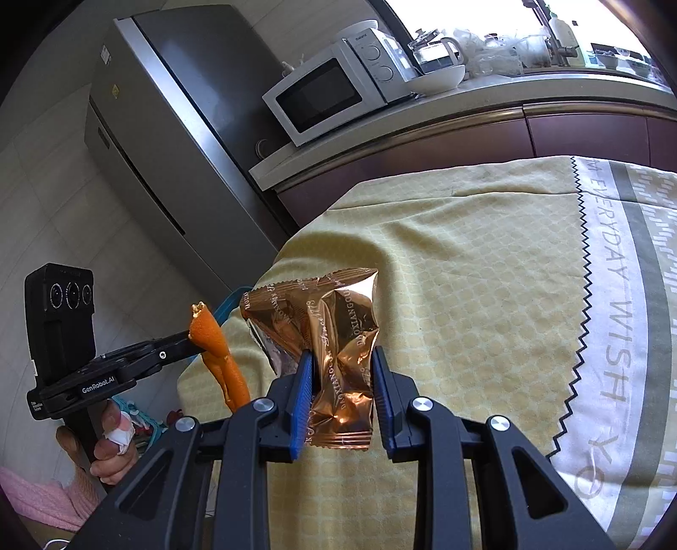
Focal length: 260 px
* **point (x=243, y=411) camera range:** 7.5 cm
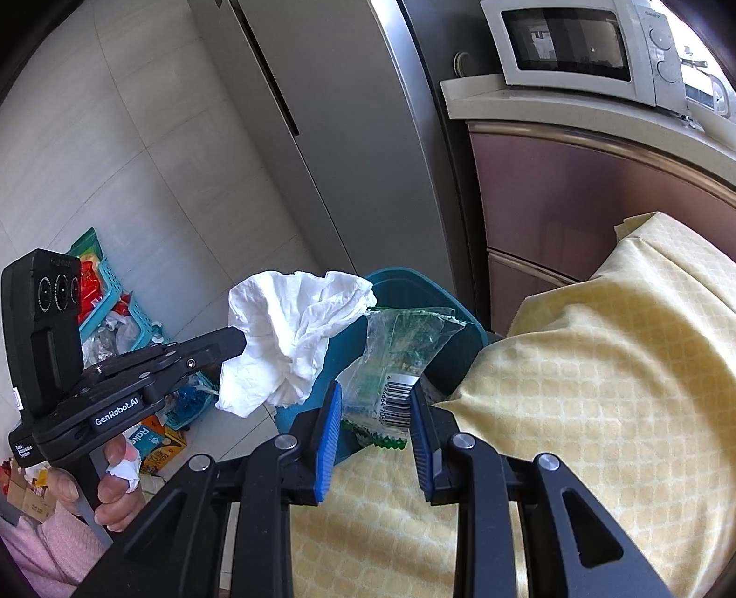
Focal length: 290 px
* **point (x=254, y=179) camera range:** 116.8 cm
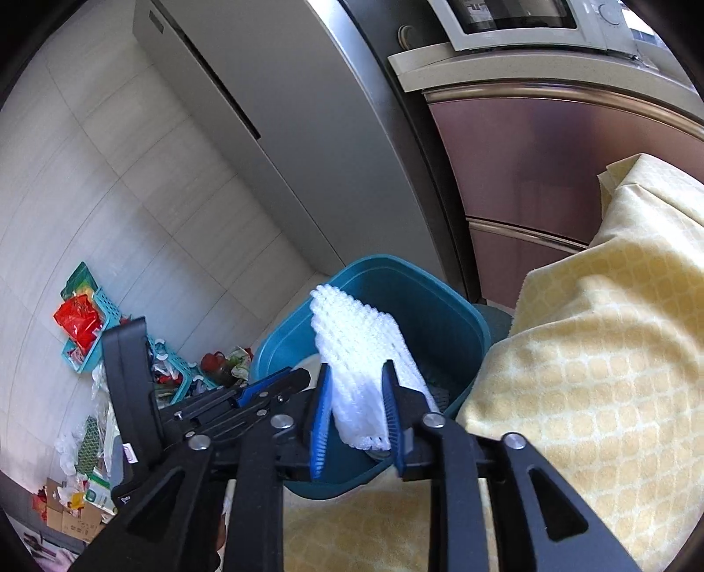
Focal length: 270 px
* **point (x=434, y=357) camera range:** 29.6 cm
